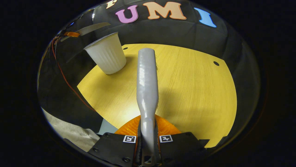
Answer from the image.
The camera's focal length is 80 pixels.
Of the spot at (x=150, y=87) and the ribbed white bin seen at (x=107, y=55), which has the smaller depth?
the spot at (x=150, y=87)
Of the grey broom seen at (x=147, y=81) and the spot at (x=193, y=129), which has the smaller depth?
the grey broom seen at (x=147, y=81)
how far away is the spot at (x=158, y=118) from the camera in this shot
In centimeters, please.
11.4 centimeters
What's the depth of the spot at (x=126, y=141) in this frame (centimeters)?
6.0 centimeters
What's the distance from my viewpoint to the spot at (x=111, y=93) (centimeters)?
28.4 centimeters
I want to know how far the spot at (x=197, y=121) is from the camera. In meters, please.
0.178 meters
